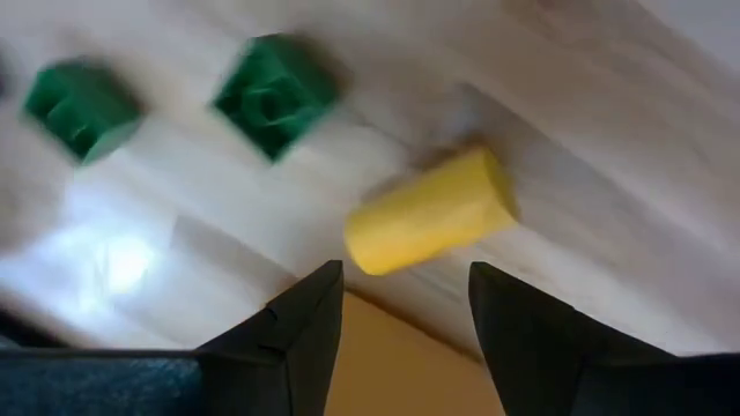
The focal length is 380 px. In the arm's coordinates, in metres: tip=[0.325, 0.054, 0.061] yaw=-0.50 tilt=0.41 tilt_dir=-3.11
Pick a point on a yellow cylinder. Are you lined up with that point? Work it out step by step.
Yellow cylinder: at (428, 218)
Going straight down, the gripper lands at: (430, 224)
Offset right in the image: about 0.000 m
Offset up in the image: about 0.002 m
Image right, in the arm's axes = (cos(yaw), sin(yaw)) = (cos(-0.50), sin(-0.50)) = (0.878, -0.479)
Image up, in the arm's axes = (-sin(yaw), cos(yaw)) = (0.479, 0.878)
Move = offset right * image right + offset up * image up = 0.000 * (0.878, -0.479) + 0.002 * (0.479, 0.878) = (0.001, 0.002) m
Goal = tip + move = (0.325, 0.054) + (0.001, 0.002) = (0.326, 0.056) m
Length of the move = sqrt(0.001^2 + 0.002^2) = 0.002 m
Lined up (within 0.02 m)? 0.002 < 0.02, so yes
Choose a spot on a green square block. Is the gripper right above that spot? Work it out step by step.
Green square block: at (279, 94)
Going straight down, the gripper lands at: (430, 224)
Offset right in the image: about -0.057 m
Offset up in the image: about 0.040 m
Image right, in the arm's axes = (cos(yaw), sin(yaw)) = (cos(-0.50), sin(-0.50)) = (0.878, -0.479)
Image up, in the arm's axes = (-sin(yaw), cos(yaw)) = (0.479, 0.878)
Move = offset right * image right + offset up * image up = -0.057 * (0.878, -0.479) + 0.040 * (0.479, 0.878) = (-0.031, 0.062) m
Goal = tip + move = (0.325, 0.054) + (-0.031, 0.062) = (0.294, 0.116) m
Length of the move = sqrt((-0.031)^2 + 0.062^2) = 0.069 m
Lined up (within 0.02 m)? 0.069 >= 0.02, so no
